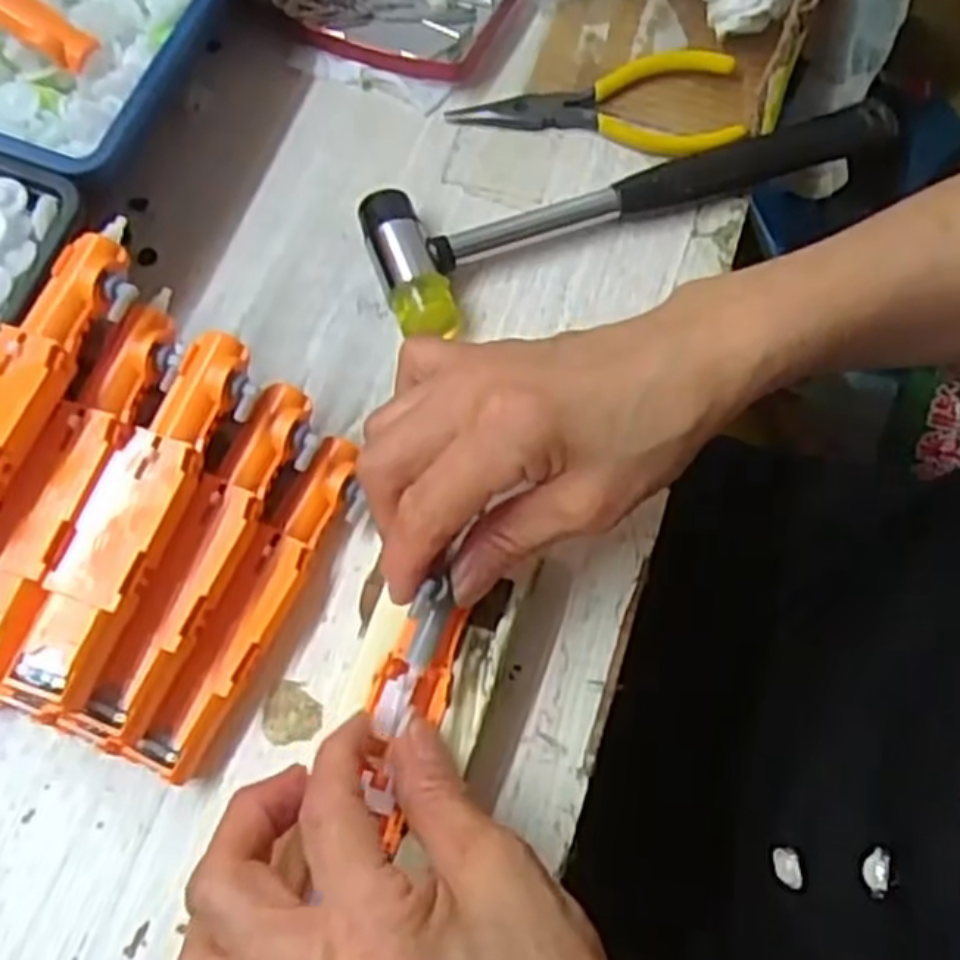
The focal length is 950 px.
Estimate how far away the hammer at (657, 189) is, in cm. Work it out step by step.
Edges: (360, 230), (897, 131)
Physical size across the line of sight ≈ 22.9 cm
Size in pixels = √((897 − 360)² + (230 − 131)²) = 546 px
Depth = focal length × physical size ÷ size in pixels = 950 × 22.9 ÷ 546 = 39.8 cm
